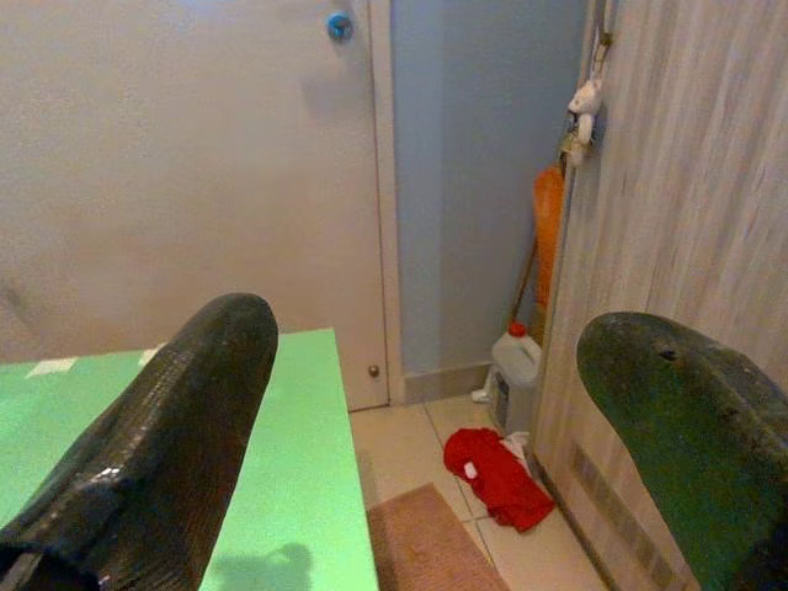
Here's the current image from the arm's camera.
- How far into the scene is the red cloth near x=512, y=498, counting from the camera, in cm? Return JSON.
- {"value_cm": 97.0}
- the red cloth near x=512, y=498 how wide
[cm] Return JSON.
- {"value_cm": 11.0}
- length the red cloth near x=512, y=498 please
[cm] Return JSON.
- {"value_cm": 24.1}
